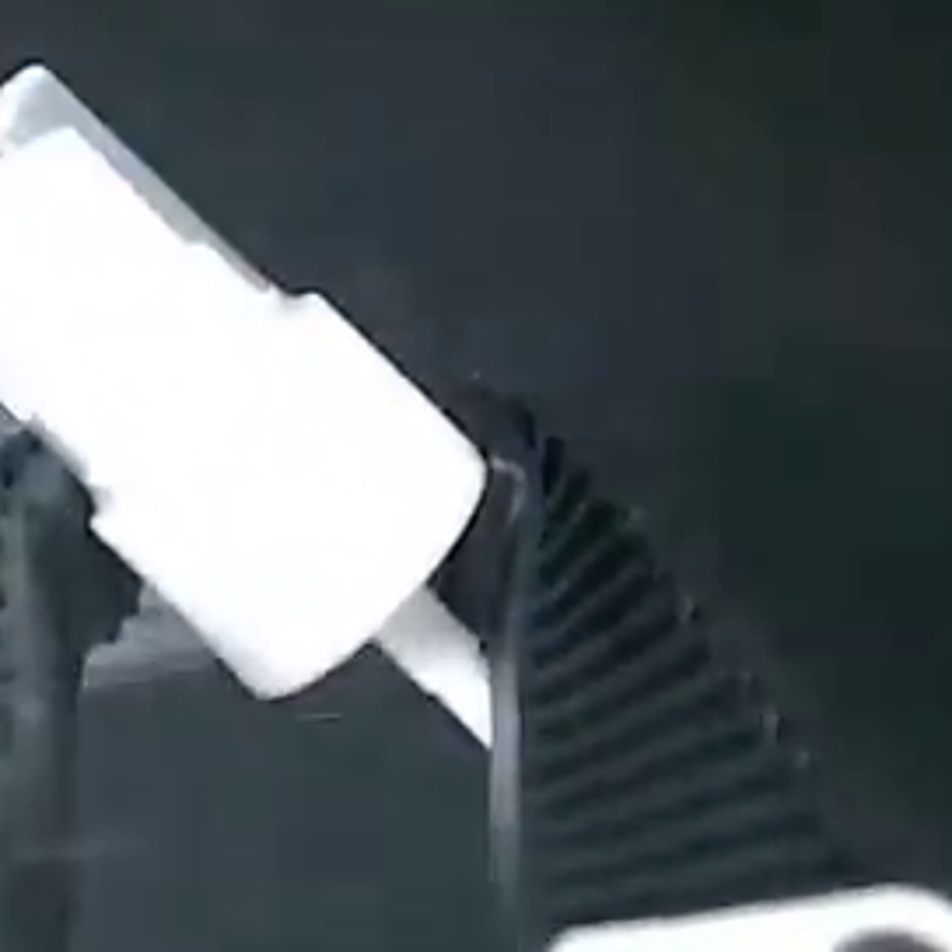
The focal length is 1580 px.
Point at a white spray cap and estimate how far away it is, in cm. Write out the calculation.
Position in the image: (267, 467)
Opposite edges: (106, 540), (334, 313)
Apparent span = √((334 − 106)² + (540 − 313)²) = 322 px
Actual span ≈ 2.4 cm
Distance = focal length × actual span / apparent span = 1580 × 2.4 / 322 = 11.8 cm
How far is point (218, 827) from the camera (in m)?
0.224
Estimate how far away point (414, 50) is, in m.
0.207
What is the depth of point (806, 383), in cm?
21.4
